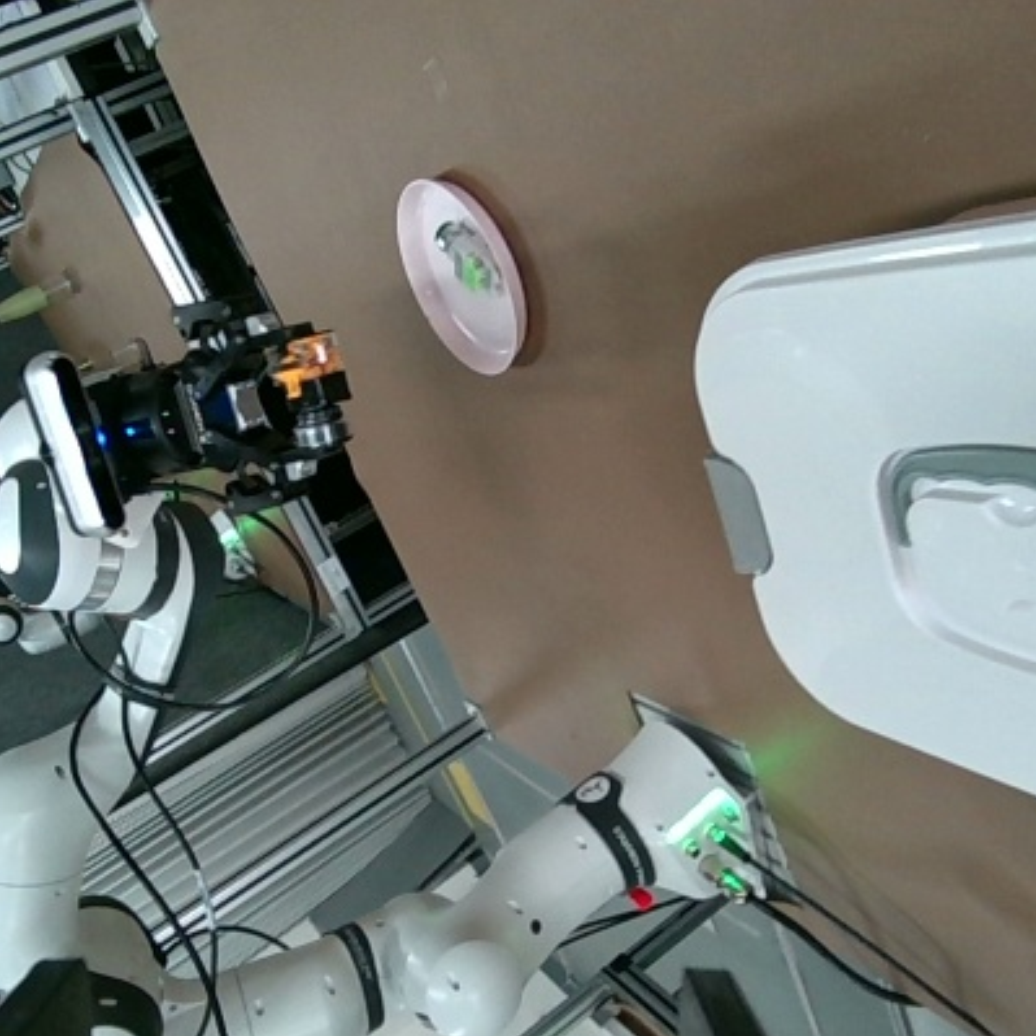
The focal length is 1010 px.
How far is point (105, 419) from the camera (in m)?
0.564
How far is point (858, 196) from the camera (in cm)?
53.0
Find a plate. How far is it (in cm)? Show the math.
Position in the image: (458, 258)
Endpoints: (425, 179), (502, 372)
Apparent size = sqrt((502 - 425)^2 + (372 - 179)^2) = 208 px
Physical size ≈ 18.2 cm
Depth = focal length * physical size / apparent size = 1010 * 18.2 / 208 = 88.4 cm
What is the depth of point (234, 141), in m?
1.244
